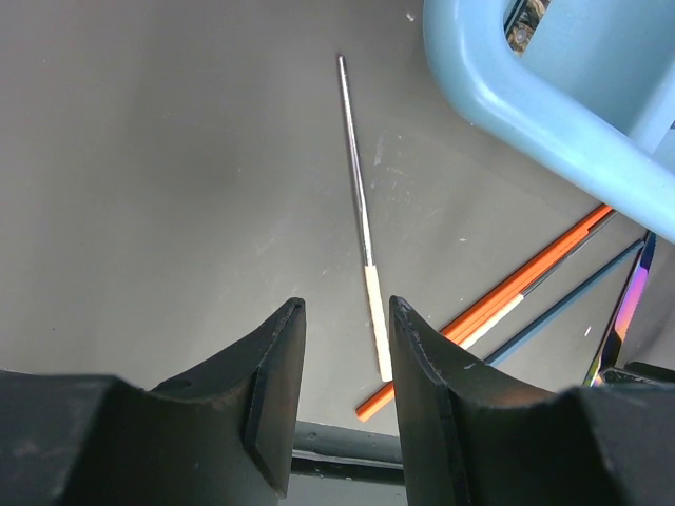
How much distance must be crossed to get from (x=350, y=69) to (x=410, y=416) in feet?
0.51

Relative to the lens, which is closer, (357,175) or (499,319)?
(357,175)

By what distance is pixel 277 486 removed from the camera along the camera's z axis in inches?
3.71

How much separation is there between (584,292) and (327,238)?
19.4 centimetres

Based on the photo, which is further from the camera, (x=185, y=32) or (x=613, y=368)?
(x=613, y=368)

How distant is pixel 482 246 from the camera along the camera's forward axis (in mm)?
245

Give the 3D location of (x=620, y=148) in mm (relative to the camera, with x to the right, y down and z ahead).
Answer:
(90, -34, 132)

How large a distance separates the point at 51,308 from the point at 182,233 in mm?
70

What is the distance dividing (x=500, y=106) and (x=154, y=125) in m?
0.14

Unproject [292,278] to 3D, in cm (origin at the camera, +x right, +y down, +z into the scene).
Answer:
(-2.7, 1.3, 21.8)

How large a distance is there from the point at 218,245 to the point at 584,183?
0.16m

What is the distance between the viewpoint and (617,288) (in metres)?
0.29

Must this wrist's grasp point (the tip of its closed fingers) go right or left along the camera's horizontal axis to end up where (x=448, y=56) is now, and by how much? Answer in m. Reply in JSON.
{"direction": "right", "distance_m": 0.027}

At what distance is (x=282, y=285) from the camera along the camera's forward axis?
218 millimetres

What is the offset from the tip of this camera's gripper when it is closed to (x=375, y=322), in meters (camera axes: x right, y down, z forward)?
(0.019, 0.021, 0.094)

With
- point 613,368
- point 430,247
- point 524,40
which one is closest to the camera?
point 524,40

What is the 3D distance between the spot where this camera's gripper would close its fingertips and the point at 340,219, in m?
0.07

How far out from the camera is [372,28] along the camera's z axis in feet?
0.60

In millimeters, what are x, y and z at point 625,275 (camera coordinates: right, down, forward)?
(202, 16, 291)

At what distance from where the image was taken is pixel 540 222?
25.1cm

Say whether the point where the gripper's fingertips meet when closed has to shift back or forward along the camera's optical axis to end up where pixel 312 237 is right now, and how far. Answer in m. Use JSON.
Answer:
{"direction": "forward", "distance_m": 0.064}

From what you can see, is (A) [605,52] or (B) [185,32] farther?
(A) [605,52]

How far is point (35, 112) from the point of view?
6.29 inches

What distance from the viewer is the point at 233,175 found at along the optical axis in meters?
0.19

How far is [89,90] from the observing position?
162 mm

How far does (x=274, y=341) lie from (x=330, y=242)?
12.0cm

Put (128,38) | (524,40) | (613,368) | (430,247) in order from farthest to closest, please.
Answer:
(613,368)
(430,247)
(524,40)
(128,38)
